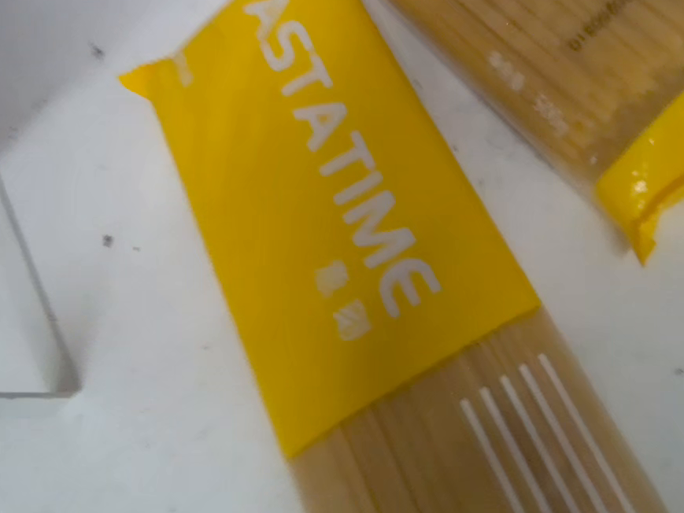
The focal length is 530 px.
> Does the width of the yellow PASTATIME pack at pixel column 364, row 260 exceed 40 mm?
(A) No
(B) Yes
B
